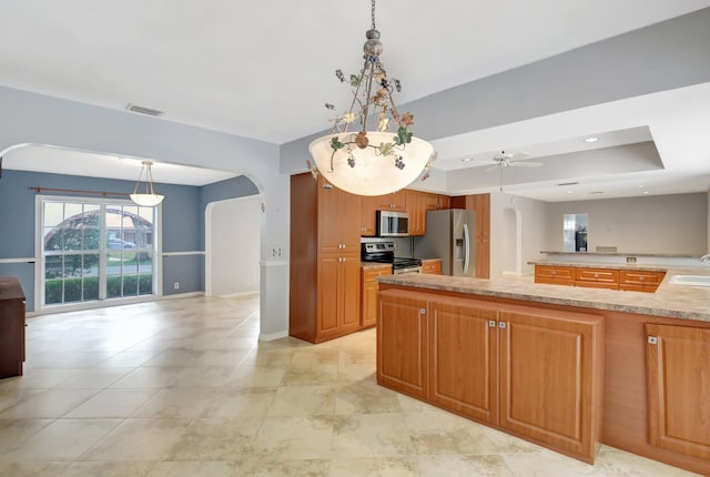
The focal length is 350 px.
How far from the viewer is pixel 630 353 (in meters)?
2.05

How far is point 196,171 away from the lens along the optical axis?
583 centimetres

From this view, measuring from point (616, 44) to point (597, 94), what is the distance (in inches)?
10.3

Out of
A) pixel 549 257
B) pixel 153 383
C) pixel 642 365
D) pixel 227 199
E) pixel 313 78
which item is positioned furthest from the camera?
pixel 227 199

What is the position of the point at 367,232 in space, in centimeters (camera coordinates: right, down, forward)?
(19, -9, 511)

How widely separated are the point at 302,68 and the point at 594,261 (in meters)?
5.15

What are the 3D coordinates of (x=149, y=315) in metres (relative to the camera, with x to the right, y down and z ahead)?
(-3.37, 1.26, 5.70)

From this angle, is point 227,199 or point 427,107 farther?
point 227,199

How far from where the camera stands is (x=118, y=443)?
86.1 inches

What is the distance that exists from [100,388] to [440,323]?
2.92 m

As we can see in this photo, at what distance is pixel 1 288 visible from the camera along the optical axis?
370 cm

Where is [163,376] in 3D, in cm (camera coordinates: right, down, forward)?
(-178, 128, 323)

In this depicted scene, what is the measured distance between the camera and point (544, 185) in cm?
573

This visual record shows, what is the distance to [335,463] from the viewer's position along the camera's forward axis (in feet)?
6.52

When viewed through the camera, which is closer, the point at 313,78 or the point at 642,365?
the point at 642,365

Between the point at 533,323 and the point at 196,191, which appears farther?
the point at 196,191

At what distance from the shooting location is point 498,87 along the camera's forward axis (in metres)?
2.39

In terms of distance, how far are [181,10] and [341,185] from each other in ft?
3.92

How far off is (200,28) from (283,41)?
44 cm

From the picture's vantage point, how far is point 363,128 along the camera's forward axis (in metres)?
1.44

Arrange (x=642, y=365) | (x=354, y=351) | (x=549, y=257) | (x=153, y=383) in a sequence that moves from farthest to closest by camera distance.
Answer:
1. (x=549, y=257)
2. (x=354, y=351)
3. (x=153, y=383)
4. (x=642, y=365)

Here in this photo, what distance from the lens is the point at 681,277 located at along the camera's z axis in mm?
3391

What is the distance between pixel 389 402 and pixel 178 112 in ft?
10.2
